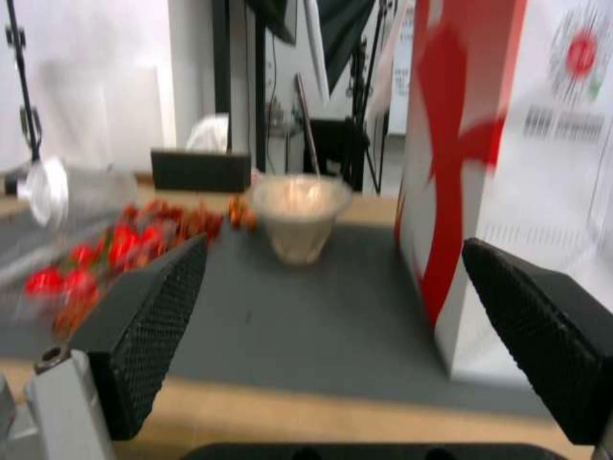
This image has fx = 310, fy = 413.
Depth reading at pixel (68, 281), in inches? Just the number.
12.8
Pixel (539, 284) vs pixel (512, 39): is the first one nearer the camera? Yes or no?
Yes
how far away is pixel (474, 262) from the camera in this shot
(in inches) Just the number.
4.5
